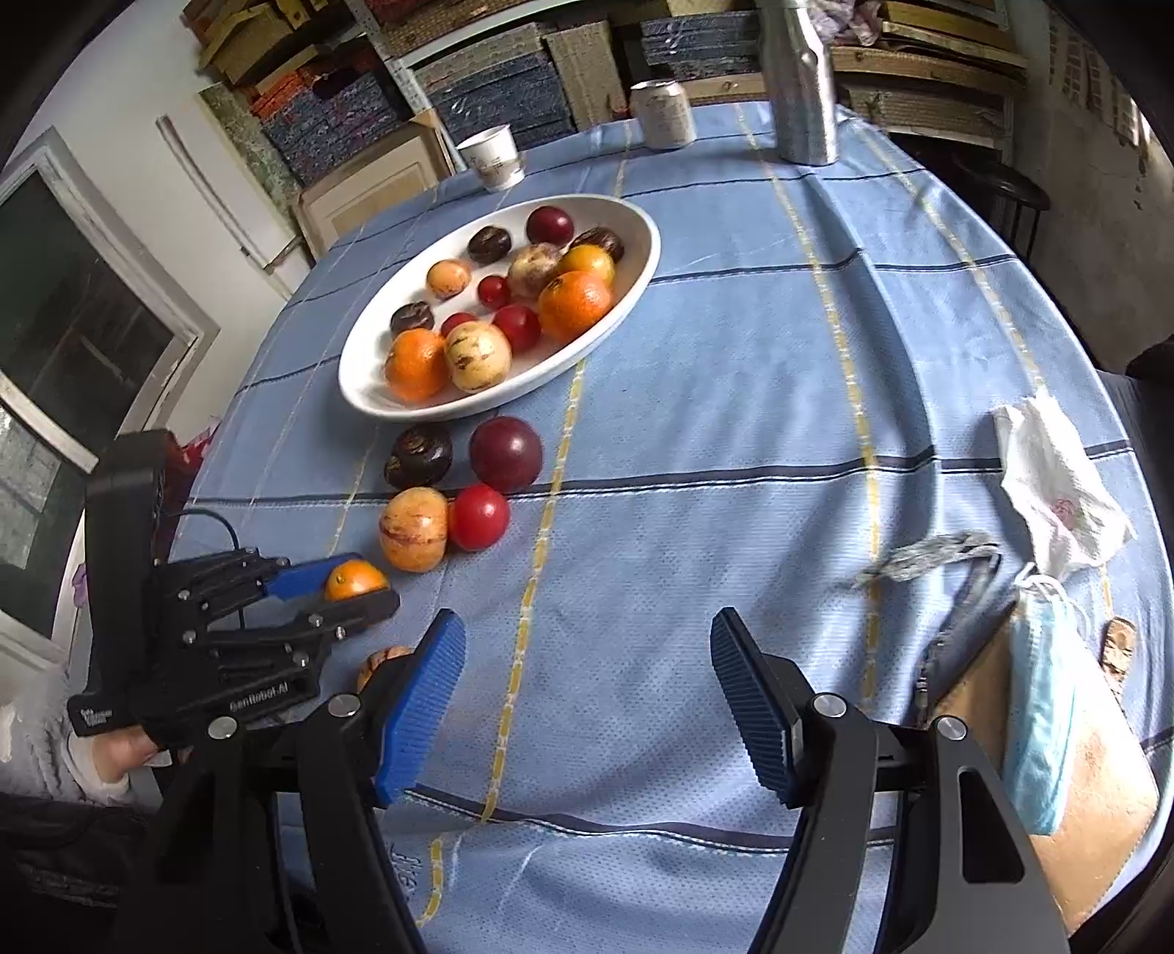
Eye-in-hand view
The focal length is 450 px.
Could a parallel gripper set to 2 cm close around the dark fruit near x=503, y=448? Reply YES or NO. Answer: NO.
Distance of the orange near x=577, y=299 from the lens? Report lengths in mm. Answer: 234
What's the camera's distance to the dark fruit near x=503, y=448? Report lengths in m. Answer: 0.216
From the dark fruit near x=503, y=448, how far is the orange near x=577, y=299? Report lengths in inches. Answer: 3.7
